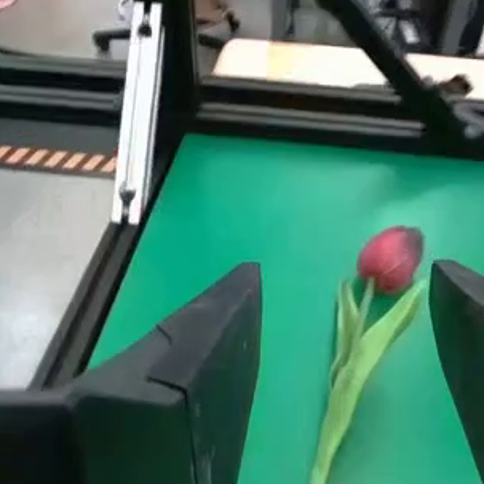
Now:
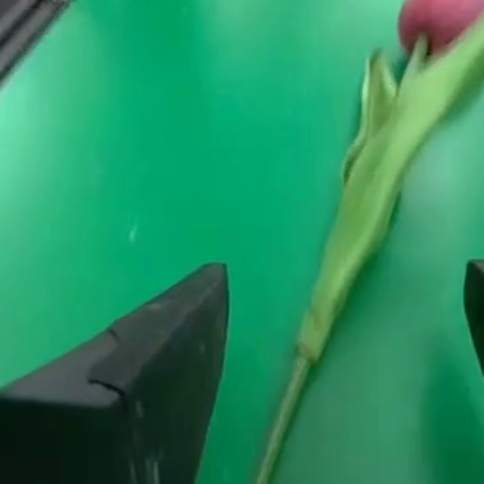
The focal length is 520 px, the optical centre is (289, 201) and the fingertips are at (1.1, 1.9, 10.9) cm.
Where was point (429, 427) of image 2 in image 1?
out of view
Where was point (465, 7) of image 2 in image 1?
[396, 264]
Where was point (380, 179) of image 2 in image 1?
[352, 390]
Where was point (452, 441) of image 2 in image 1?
out of view
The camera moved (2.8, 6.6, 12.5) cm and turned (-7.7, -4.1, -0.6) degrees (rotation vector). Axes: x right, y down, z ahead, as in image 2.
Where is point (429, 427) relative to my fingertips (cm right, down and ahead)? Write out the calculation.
Match in image 1: out of view, so can't triangulate
Estimated depth ~ 10.9 cm
Right of the camera = (x - centre x) * depth / focal length = (429 - 289) * 10.9 / 520 = 2.9 cm
Down from the camera = (y - centre y) * depth / focal length = (427 - 201) * 10.9 / 520 = 4.7 cm
From the fingertips = (right, down, depth) - fingertips = (2.9, 4.7, 10.9) - (1.1, 1.9, 10.9) = (1.8, 2.8, 0.0) cm
If I closed now, would that point be between the fingertips? no
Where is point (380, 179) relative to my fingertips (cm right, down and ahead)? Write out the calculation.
Match in image 1: (352, 390)
Lens distortion: small
Without the rotation = (352, 390) rotated by (7.7, 4.1, 0.6) degrees = (385, 317)
Parallax in y = 317 - 179 = 138 px
Pixels from centre = 317 - 201 = 116 px
Depth = (focal length * move down - pixels from centre * move ahead) / parallax = (520 * 6.6 - 116 * 12.5) / 138 = (3432 - 1450) / 138 = 1982 / 138 = 14.4 cm
Right of the camera = (x - centre x) * depth / focal length = (380 - 289) * 14.4 / 520 = 2.5 cm
Down from the camera = (y - centre y) * depth / focal length = (179 - 201) * 14.4 / 520 = -0.6 cm
From the fingertips = (right, down, depth) - fingertips = (2.5, -0.6, 14.4) - (1.1, 1.9, 10.9) = (1.4, -2.5, 3.5) cm
If I closed now, would that point be between the fingertips? no
